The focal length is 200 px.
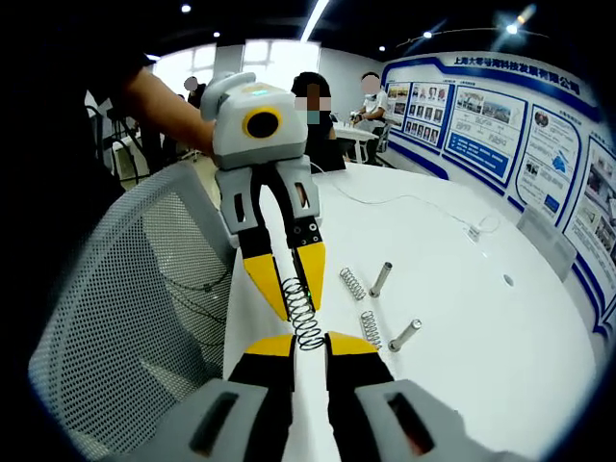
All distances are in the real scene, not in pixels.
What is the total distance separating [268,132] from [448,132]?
310.0cm

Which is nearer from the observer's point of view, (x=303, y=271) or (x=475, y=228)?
(x=303, y=271)

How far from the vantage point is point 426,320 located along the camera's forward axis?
0.241m

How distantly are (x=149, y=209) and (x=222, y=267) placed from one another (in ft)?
0.551

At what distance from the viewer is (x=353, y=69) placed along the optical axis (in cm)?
335.9

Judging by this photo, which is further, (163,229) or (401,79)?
(401,79)

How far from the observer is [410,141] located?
3002 millimetres

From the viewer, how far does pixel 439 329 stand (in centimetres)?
22.6

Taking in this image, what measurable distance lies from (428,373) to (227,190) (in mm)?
293

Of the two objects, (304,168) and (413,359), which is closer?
(304,168)

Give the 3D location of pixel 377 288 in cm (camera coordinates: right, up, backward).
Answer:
(9.1, -6.9, -26.3)

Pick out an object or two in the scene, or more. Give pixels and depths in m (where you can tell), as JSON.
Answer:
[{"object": "spring", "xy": [300, 314]}, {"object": "pins", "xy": [380, 280], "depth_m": 0.254}]

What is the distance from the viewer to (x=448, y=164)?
2226 mm

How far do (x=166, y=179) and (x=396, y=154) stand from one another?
4127 millimetres

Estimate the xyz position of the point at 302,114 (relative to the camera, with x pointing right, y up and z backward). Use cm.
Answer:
(-0.7, 9.4, -13.3)

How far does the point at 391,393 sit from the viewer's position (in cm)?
4.6

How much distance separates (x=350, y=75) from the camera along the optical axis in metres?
3.444

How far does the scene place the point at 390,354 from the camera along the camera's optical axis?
0.656 ft
